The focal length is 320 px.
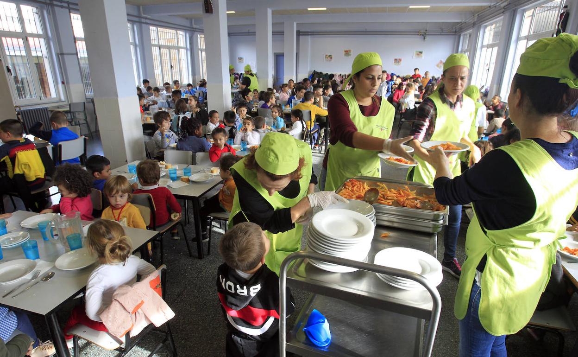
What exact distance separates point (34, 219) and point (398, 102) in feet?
32.9

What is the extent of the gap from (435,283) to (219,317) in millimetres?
1774

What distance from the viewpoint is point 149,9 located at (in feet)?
39.1

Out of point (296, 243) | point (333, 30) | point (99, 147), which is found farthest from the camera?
point (333, 30)

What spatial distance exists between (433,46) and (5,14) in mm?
16631

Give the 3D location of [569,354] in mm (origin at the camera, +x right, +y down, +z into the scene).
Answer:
(1803, 1133, 2057)

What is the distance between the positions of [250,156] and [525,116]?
1.04 metres

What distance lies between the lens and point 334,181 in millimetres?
2283

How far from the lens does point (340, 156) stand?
2170 millimetres

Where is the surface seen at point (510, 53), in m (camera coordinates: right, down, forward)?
(6.14, -3.48, 8.88)

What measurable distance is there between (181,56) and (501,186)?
54.8ft

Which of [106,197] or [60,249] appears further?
[106,197]

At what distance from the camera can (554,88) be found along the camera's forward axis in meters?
0.95

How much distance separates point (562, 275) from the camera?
178 centimetres

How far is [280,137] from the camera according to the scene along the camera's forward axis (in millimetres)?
1323

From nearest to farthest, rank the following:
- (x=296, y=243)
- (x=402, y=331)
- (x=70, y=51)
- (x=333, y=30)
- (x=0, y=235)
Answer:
(x=402, y=331)
(x=296, y=243)
(x=0, y=235)
(x=70, y=51)
(x=333, y=30)

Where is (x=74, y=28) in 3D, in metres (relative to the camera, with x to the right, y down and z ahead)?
(-6.28, -4.39, 9.37)

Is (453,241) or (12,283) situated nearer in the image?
(12,283)

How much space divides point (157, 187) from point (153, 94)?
812 cm

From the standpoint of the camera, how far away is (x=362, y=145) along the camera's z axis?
1.82 meters

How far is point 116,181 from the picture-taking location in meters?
2.39

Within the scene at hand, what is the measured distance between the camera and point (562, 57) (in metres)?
0.92

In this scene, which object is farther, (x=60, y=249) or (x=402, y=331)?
(x=60, y=249)
